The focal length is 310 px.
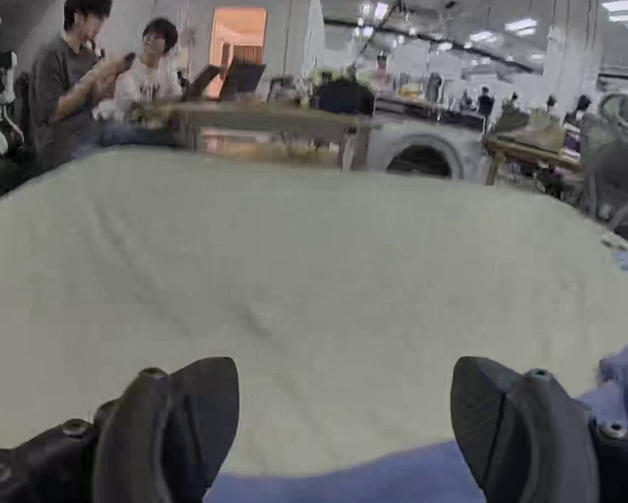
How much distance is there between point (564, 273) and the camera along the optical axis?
22.56 inches

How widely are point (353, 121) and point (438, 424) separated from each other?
1273mm

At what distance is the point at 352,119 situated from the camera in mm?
1283

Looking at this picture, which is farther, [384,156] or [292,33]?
[292,33]

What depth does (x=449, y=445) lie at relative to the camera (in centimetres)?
25.3

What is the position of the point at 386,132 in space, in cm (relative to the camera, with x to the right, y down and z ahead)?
(33.6, -55.8, 134.6)

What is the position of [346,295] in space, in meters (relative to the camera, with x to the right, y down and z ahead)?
(0.050, 0.068, 0.474)

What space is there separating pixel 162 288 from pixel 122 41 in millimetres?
5866

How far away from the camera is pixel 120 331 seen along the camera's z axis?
0.342 m

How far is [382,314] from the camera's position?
0.438m

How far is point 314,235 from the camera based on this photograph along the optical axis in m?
0.657

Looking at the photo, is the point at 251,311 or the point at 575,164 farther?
the point at 575,164

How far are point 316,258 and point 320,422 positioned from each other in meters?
0.329

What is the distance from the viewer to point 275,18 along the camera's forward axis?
4.946 metres

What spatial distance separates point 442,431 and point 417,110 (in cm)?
139.6

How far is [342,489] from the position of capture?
0.217 metres

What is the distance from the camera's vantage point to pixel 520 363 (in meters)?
0.345

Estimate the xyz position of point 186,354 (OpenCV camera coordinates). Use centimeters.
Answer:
(-15.0, 12.2, 33.4)

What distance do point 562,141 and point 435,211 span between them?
122.4 centimetres

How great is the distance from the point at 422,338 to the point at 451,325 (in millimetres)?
61

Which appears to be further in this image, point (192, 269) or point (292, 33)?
point (292, 33)

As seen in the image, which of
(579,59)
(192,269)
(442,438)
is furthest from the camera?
(579,59)

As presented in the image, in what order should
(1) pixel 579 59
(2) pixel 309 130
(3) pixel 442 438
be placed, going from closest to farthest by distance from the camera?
(3) pixel 442 438, (2) pixel 309 130, (1) pixel 579 59
